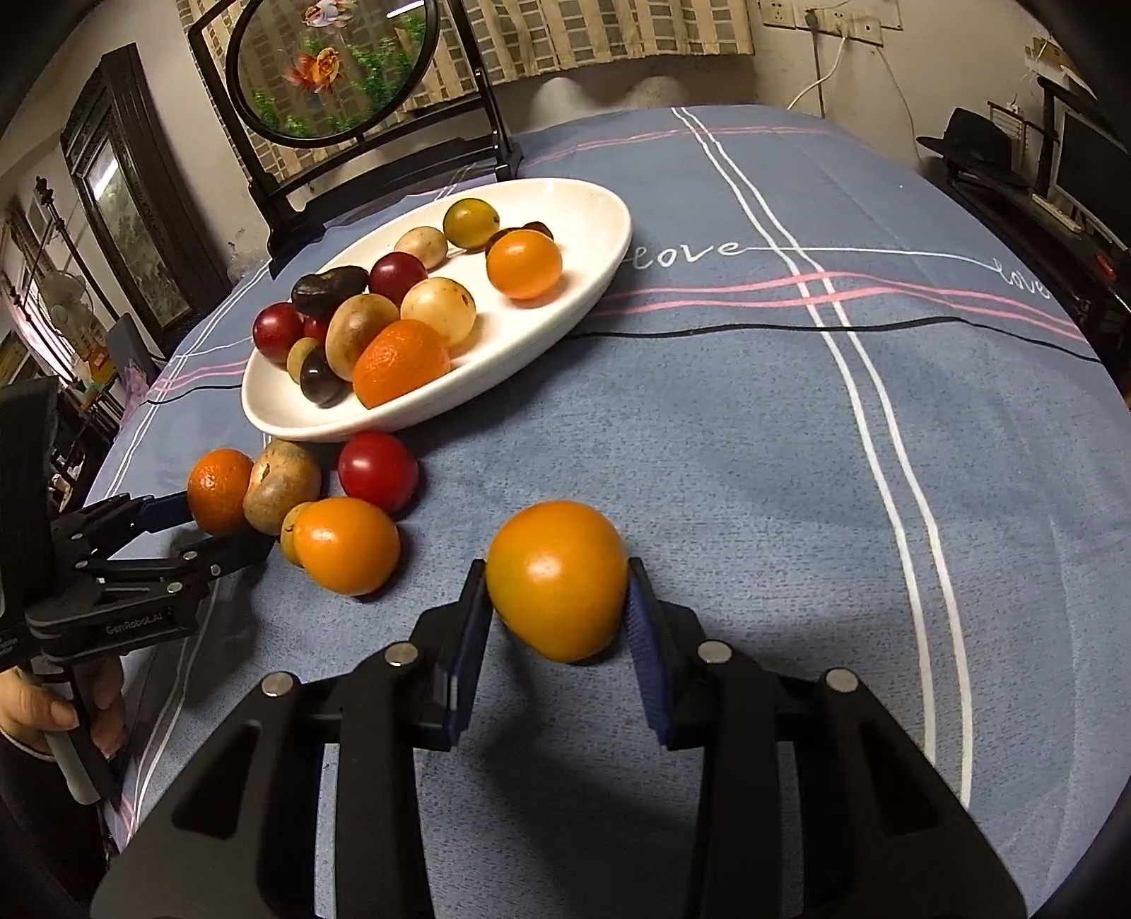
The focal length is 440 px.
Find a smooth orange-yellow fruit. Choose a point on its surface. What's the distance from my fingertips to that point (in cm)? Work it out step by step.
Where the fingertips would meet: pixel (563, 581), depth: about 12.9 cm
Smooth orange-yellow fruit: pixel (555, 560), depth: about 9.8 cm
Ahead = object depth - fingertip depth = 9.8 - 12.9 = -3.1 cm
Right of the fingertips: about -0.2 cm
Down from the fingertips: about -1.4 cm
Total distance = sqrt(ahead^2 + right^2 + down^2) = sqrt((-3.1)^2 + (-0.2)^2 + (-1.4)^2) = 3.4 cm
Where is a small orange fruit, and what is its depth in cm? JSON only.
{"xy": [406, 355], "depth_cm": 16.0}
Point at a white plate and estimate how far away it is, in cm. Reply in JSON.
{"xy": [587, 218], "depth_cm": 23.9}
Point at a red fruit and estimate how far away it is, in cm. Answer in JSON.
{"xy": [379, 473], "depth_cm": 15.1}
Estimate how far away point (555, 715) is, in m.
0.11
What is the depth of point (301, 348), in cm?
21.7
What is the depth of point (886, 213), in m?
0.20
